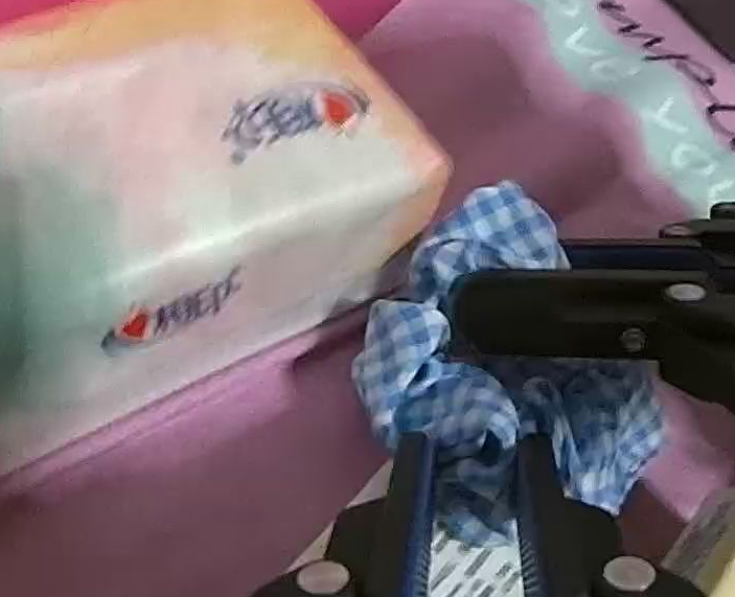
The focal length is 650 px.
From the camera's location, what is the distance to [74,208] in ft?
0.330

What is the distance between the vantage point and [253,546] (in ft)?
0.431

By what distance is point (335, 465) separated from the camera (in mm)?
144

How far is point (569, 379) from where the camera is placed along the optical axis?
136mm

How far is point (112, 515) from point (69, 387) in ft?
0.119

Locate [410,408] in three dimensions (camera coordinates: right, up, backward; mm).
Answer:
(8, -22, -128)

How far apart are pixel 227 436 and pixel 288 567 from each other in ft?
0.106

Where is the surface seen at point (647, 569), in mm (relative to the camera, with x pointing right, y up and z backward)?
(35, -36, -72)

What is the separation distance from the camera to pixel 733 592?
0.108m

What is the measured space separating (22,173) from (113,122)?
20 millimetres

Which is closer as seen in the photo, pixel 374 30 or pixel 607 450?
pixel 607 450

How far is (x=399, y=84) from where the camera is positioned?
0.212 metres

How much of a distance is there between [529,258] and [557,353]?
2.4 cm

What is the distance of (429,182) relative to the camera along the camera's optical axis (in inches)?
5.00

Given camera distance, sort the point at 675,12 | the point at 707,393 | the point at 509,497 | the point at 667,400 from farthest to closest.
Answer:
the point at 675,12
the point at 667,400
the point at 509,497
the point at 707,393

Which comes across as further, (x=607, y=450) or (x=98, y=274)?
(x=607, y=450)

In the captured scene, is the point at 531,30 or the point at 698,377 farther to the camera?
the point at 531,30

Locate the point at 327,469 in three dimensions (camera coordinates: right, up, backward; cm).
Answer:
(-1.0, -3.9, -14.3)

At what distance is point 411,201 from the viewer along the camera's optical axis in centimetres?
12.8

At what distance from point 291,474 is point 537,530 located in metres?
0.068

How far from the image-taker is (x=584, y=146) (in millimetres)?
213

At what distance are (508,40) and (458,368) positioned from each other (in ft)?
0.520

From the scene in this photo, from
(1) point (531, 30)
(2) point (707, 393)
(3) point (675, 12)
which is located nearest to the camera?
(2) point (707, 393)
